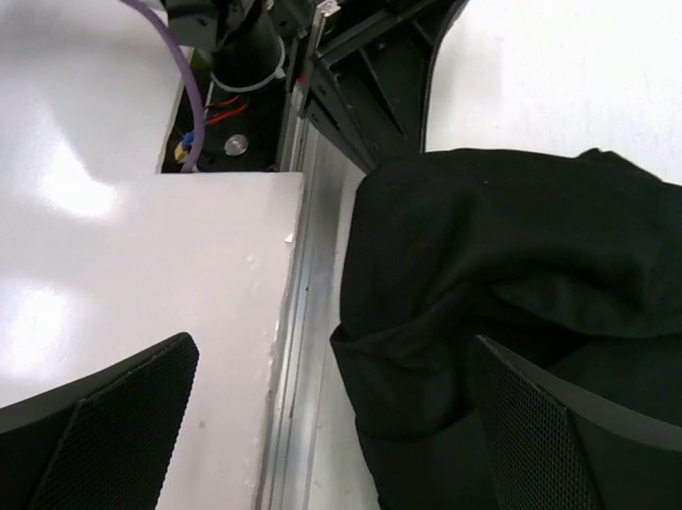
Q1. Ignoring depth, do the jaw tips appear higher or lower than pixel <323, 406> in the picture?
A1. higher

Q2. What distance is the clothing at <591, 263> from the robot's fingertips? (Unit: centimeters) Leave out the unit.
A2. 13.4

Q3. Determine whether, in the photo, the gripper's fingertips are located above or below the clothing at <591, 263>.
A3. below

